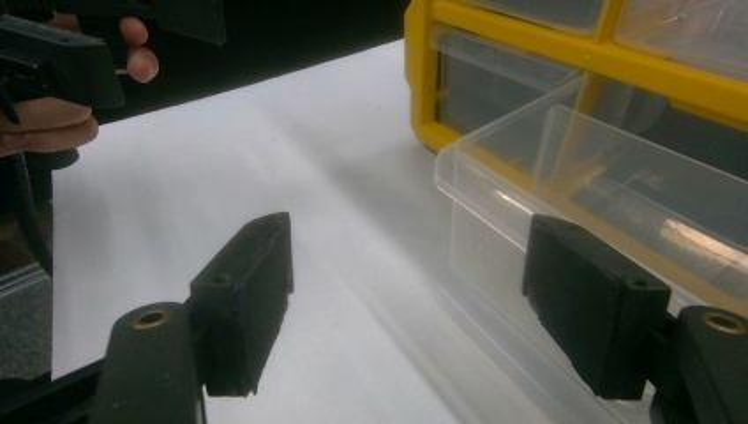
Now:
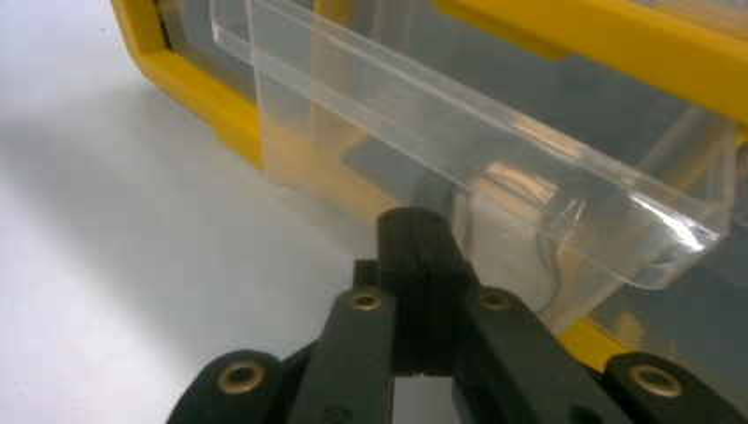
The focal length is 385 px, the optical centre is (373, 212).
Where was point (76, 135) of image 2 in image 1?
[380, 174]
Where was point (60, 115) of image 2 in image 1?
[368, 162]
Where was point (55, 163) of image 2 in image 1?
[372, 191]
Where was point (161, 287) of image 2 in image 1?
[447, 270]
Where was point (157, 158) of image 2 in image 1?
[430, 191]
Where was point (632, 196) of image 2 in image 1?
out of view
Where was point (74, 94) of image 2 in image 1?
[373, 149]
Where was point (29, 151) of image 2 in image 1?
[357, 183]
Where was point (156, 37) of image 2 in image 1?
[430, 114]
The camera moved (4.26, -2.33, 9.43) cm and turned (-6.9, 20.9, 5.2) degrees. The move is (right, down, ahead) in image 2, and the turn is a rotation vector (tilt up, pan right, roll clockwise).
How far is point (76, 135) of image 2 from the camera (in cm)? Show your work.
Same point in image 1: (380, 174)
Lens distortion: small
Without the rotation = (380, 174) rotated by (6.9, -20.9, -5.2) degrees = (226, 128)
Shift in x = 226 - 76 = 150 px
Pixels from centre = 226 - 373 = -147 px
Depth = (focal length * move right - pixels from centre * move ahead) / shift = (385 * 4.26 - (-147) * 9.43) / 150 = (1640.1 - (-1386.21)) / 150 = 3026.31 / 150 = 20.2 cm
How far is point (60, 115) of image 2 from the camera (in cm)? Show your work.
Same point in image 1: (368, 162)
Lens distortion: small
Without the rotation = (368, 162) rotated by (6.9, -20.9, -5.2) degrees = (211, 115)
Shift in x = 211 - 60 = 151 px
Pixels from centre = 211 - 373 = -162 px
Depth = (focal length * move right - pixels from centre * move ahead) / shift = (385 * 4.26 - (-162) * 9.43) / 151 = (1640.1 - (-1527.66)) / 151 = 3167.76 / 151 = 21.0 cm
